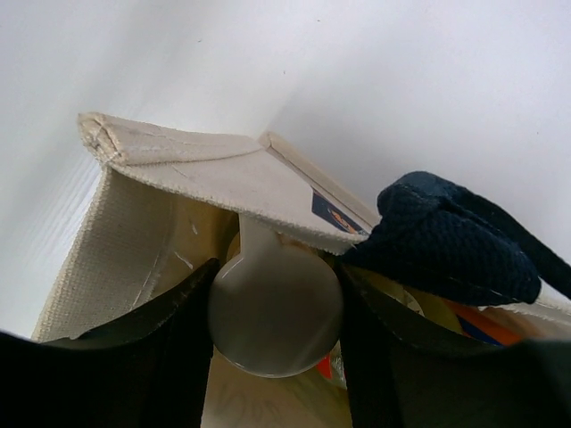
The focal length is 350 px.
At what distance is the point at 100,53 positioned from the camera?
299 millimetres

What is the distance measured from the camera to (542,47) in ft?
1.04

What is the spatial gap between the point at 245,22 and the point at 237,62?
35 mm

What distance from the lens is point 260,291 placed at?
4.43 inches

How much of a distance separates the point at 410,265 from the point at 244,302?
5.3 cm

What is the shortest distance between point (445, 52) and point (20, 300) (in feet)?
1.48

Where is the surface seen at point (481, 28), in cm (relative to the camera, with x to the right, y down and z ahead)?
(17.8, -17.1, 31.3)

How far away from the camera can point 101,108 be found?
0.30m

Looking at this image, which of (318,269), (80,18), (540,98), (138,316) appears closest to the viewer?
(138,316)

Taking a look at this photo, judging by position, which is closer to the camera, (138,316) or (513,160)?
(138,316)

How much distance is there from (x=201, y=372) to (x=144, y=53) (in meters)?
0.29

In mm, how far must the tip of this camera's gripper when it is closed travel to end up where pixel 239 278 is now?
39

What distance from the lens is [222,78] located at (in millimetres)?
306

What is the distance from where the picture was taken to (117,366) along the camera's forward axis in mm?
54

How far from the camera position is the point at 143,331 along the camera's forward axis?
0.07 metres

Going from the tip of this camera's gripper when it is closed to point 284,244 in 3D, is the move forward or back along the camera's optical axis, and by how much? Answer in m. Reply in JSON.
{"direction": "back", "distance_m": 0.035}

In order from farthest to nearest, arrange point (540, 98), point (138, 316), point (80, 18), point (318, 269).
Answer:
point (540, 98) > point (80, 18) > point (318, 269) > point (138, 316)

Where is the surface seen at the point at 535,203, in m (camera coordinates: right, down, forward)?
(0.241, -0.013, 0.333)

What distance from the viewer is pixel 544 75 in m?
0.32

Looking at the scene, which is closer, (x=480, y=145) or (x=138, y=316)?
(x=138, y=316)

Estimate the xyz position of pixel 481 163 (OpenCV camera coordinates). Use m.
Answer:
(0.184, -0.050, 0.326)

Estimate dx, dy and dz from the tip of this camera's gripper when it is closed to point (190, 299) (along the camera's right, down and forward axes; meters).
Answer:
(-0.023, 0.003, -0.049)

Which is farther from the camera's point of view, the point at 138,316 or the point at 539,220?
the point at 539,220

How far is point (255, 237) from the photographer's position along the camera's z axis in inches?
4.48

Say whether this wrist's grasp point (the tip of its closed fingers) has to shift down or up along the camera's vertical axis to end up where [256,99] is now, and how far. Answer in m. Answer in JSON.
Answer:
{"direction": "up", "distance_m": 0.124}

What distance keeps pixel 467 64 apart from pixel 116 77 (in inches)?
12.36
